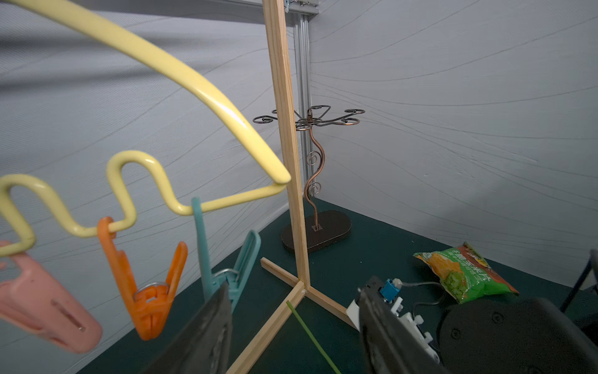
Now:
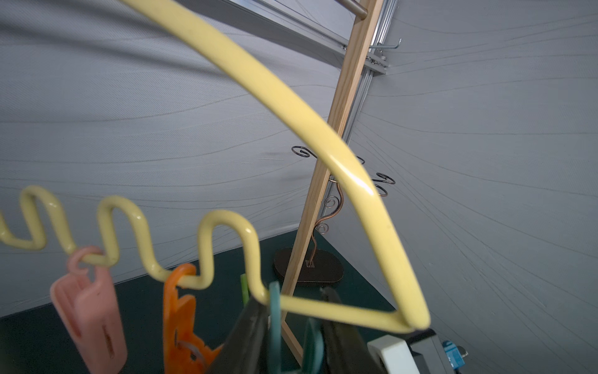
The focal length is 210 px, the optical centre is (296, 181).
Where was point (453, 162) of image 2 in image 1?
[412, 69]
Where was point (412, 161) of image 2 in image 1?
[375, 87]
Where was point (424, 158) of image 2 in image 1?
[385, 78]
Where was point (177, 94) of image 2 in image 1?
[111, 110]
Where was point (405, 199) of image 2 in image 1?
[381, 127]
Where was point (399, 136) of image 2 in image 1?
[354, 69]
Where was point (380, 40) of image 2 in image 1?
out of view
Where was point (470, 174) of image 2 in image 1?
[431, 72]
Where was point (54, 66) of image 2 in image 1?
out of view
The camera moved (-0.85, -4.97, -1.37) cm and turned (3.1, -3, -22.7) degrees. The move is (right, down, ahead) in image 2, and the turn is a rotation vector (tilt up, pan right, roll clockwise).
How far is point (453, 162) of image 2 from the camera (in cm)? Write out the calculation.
In image 1: (412, 69)
Lens distortion: small, but non-square pixels can throw off triangulation
Depth ≈ 50.6 cm
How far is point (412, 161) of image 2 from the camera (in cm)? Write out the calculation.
In image 1: (375, 87)
Lens distortion: small, but non-square pixels can throw off triangulation
Depth ≈ 57.8 cm
